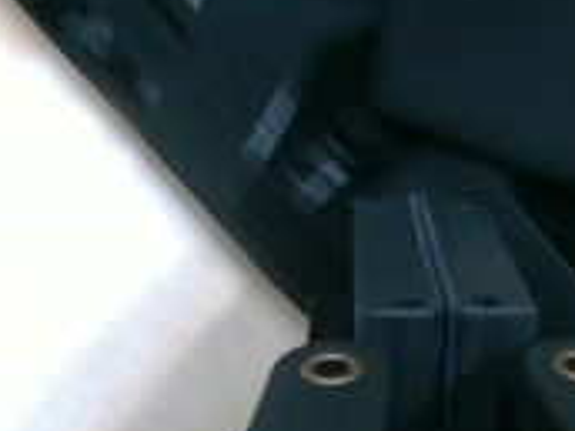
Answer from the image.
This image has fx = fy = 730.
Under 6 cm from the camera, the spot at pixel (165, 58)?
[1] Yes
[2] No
2
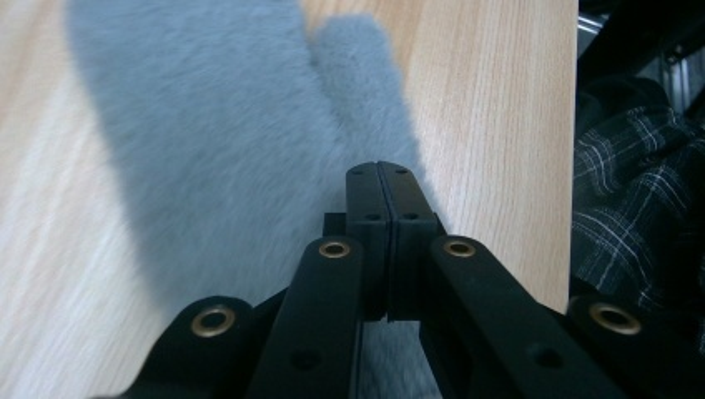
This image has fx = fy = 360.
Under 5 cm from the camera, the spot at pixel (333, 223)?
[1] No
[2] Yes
1
